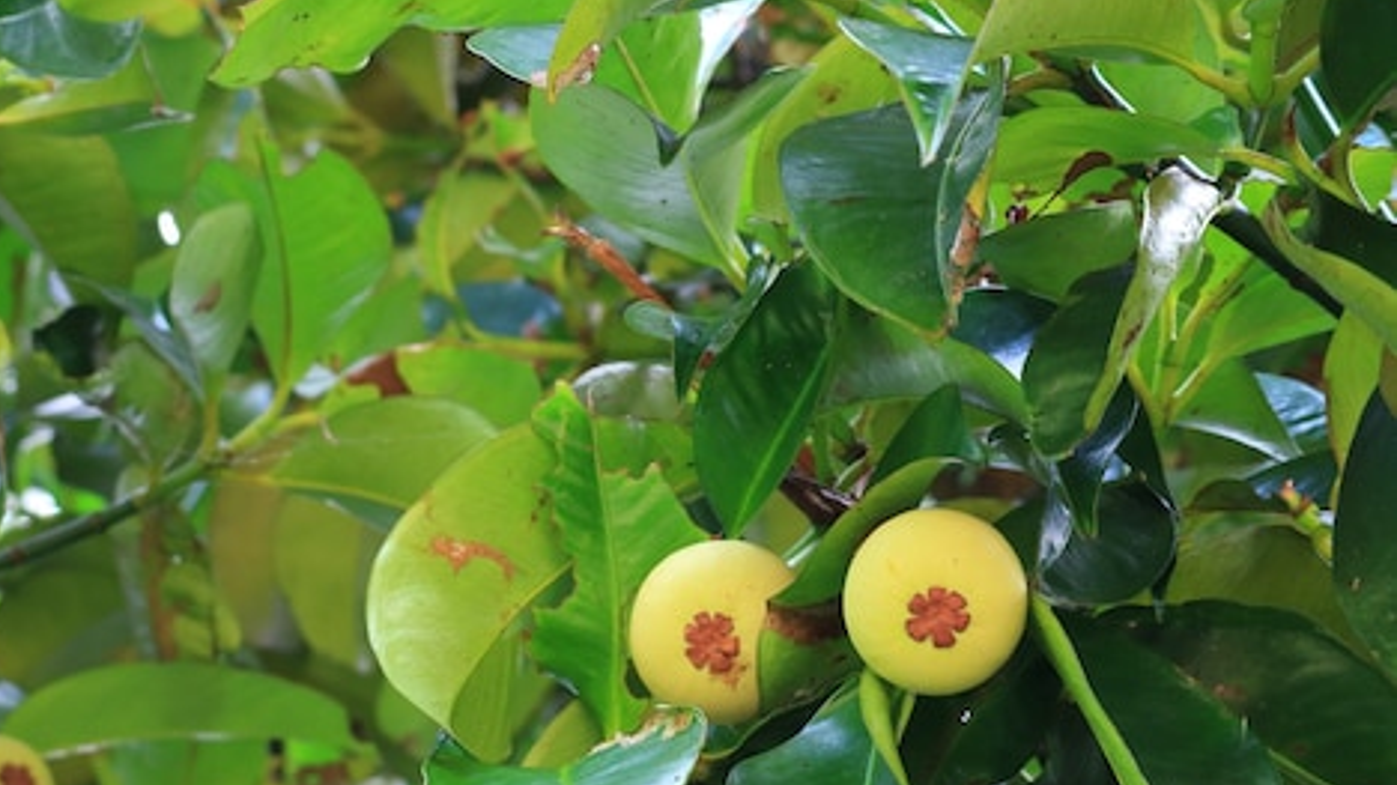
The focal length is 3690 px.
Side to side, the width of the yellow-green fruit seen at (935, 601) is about 6.0 cm.
